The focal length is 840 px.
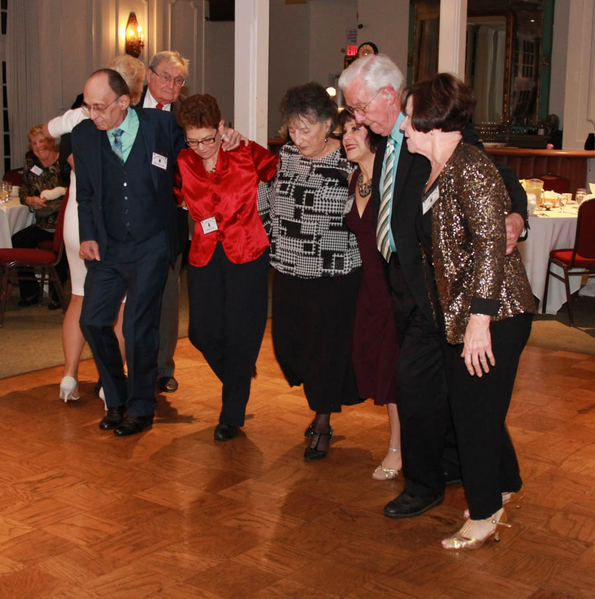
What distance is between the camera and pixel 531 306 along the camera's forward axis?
2.61 m

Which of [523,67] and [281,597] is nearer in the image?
[281,597]

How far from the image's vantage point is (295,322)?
3660 mm

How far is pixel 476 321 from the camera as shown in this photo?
8.10ft

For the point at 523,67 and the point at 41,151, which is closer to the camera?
the point at 41,151

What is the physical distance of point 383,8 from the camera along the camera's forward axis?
42.0 feet

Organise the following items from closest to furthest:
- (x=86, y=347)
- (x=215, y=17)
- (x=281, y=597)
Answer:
(x=281, y=597) < (x=86, y=347) < (x=215, y=17)

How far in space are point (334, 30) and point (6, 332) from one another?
33.0ft

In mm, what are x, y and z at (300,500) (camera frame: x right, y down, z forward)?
(11, 766, 3223)

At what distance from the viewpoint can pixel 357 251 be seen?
3.56 meters

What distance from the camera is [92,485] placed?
3.34m

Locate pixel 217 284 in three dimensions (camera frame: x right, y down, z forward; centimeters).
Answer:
(-36, -7, 380)

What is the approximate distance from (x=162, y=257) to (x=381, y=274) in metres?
1.11

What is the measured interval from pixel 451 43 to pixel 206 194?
3.20m

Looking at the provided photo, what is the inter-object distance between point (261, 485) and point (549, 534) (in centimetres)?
111

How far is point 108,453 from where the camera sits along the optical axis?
3703 millimetres

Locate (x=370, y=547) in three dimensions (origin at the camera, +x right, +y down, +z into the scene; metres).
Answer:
(0.24, 0.83, 2.83)

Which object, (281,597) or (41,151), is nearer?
(281,597)

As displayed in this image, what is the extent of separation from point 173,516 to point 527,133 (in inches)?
407

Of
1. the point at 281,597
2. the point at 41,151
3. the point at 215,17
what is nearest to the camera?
the point at 281,597

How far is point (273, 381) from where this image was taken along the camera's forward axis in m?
4.89

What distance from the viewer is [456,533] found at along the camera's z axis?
2.88m

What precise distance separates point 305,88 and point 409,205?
33.2 inches
